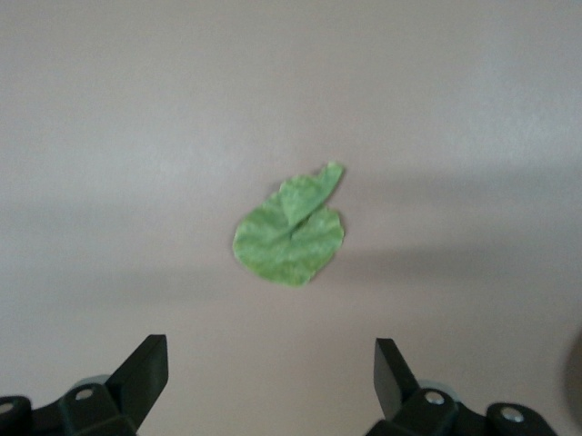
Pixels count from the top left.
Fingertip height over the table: 21.9cm
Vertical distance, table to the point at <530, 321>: 0.0cm
